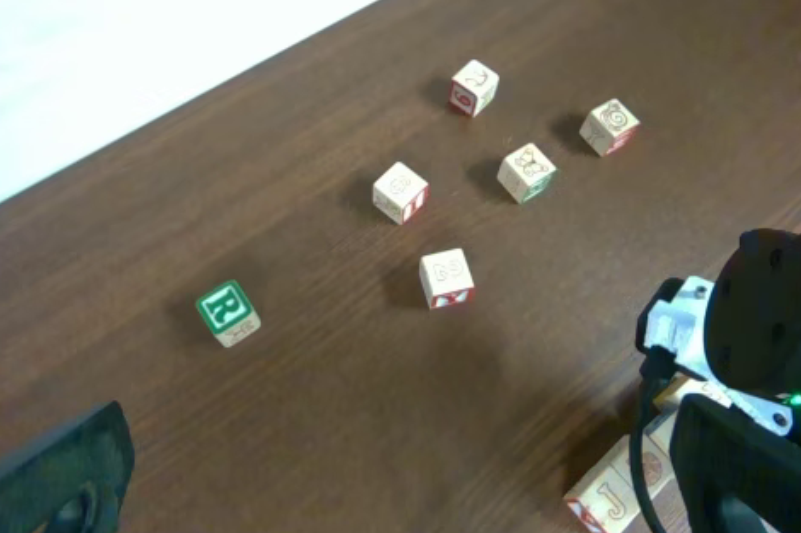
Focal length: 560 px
- What's the along-axis gap between the gripper tips and the plain-looking pale block seen at 401,189?
- Something like 319 mm.
